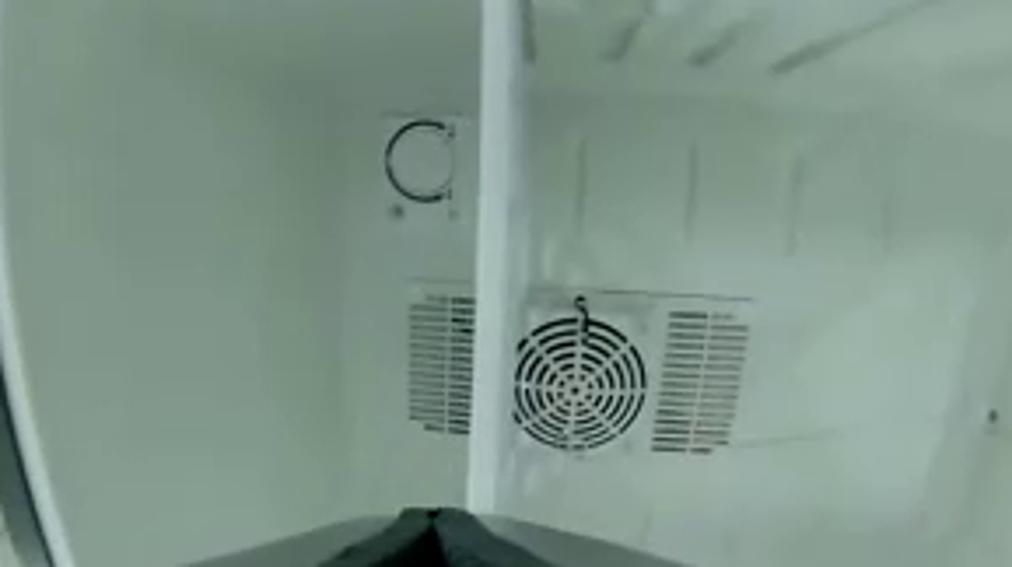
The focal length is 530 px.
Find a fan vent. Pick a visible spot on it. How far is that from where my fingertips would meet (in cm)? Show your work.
Where the fingertips would meet: pixel (398, 498), depth ≈ 10.7 cm
Fan vent: pixel (583, 376), depth ≈ 28.9 cm
Ahead = object depth - fingertip depth = 28.9 - 10.7 = 18.2 cm
Right of the fingertips ≈ 9.3 cm
Down from the fingertips ≈ 1.9 cm
Distance = √(ahead² + right² + down²) = √(18.2² + 9.3² + 1.9²) = 20.5 cm
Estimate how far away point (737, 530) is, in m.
0.29
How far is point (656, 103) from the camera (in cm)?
26.3
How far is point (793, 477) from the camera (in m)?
0.28
